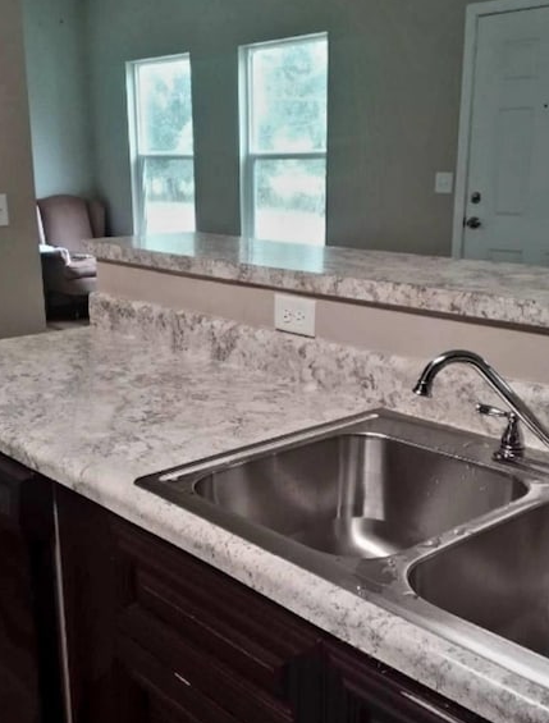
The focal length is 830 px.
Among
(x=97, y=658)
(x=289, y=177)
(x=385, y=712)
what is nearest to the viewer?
(x=385, y=712)

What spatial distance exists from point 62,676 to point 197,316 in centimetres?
82

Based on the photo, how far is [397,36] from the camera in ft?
16.2

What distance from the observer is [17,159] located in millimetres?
3081

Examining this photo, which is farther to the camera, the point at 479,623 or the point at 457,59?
the point at 457,59

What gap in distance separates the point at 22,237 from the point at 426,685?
2.75 meters

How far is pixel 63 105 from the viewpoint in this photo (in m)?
7.28

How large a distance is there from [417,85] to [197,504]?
433 centimetres

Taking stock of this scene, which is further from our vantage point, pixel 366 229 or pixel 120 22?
pixel 120 22

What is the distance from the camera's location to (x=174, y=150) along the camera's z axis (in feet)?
22.4

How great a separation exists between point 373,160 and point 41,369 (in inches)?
153

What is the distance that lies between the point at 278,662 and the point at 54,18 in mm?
7223

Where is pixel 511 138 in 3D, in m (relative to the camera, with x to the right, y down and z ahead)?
(1.26, -1.19, 4.52)

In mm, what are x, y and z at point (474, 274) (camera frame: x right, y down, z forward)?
(372, -162, 1570)

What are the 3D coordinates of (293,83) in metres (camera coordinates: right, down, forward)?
(0.13, -1.91, 5.76)

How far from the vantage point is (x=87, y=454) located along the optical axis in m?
1.24

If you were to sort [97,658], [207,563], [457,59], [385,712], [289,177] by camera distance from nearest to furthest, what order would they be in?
[385,712] < [207,563] < [97,658] < [457,59] < [289,177]

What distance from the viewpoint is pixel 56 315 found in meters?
6.77

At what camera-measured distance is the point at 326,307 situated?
5.25 feet

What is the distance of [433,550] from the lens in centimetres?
96

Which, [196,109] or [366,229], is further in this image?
[196,109]

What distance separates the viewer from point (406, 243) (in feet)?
16.8

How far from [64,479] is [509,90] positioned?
3955 mm
